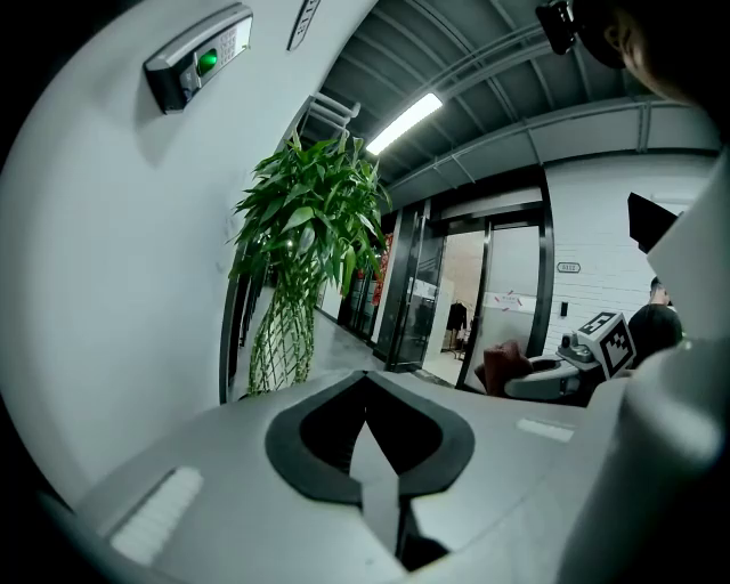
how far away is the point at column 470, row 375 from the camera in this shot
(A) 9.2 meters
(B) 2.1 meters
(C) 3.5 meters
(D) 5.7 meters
B
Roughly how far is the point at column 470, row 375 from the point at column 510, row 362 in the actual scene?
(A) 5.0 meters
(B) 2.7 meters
B
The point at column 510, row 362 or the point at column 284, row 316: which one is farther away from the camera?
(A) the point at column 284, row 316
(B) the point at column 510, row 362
A
